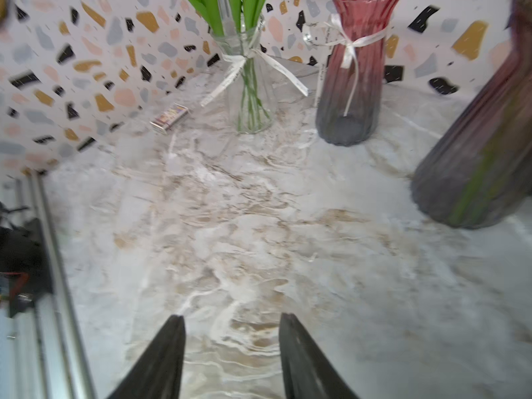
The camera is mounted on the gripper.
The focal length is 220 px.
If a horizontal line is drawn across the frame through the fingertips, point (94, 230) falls above it.
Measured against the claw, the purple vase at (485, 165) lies right.
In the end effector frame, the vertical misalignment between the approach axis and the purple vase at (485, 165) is 14 mm up.
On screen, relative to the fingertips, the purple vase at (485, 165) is higher.
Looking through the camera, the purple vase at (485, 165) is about 228 mm away.
